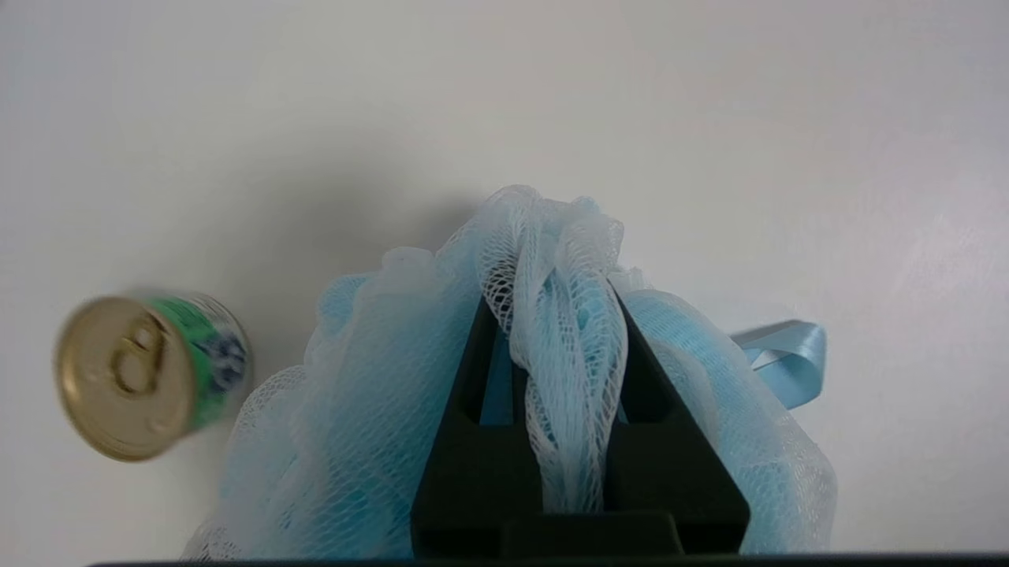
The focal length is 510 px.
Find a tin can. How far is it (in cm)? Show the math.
Location: (150, 375)
Opposite edges: (107, 296), (192, 432)
Apparent size = sqrt((192 - 107)^2 + (432 - 296)^2) = 160 px
Physical size: about 6.4 cm
Distance from the camera = focal length * physical size / apparent size = 510 * 6.4 / 160 = 20.4 cm
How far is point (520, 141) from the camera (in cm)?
19.1
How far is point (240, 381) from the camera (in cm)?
22.3
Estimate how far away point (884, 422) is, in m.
0.167
